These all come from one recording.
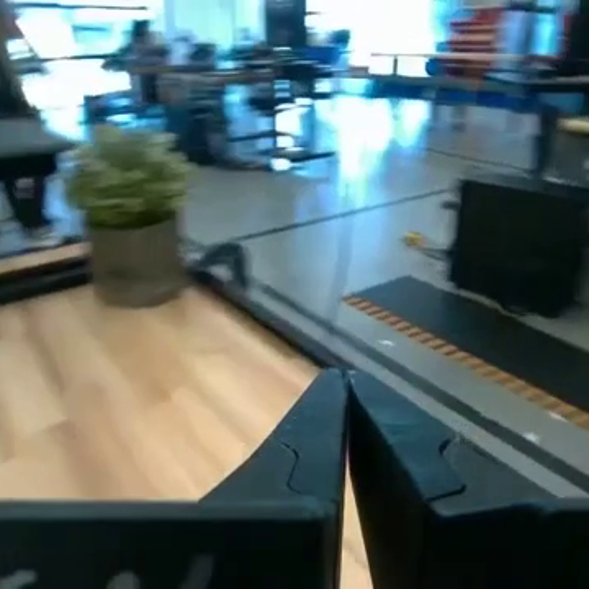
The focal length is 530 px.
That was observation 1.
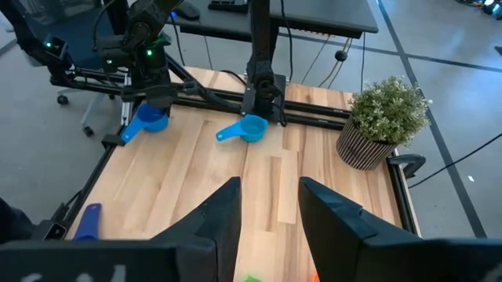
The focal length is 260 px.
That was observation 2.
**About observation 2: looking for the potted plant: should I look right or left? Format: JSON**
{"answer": "right"}

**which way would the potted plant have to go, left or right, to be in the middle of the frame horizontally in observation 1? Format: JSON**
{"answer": "right"}

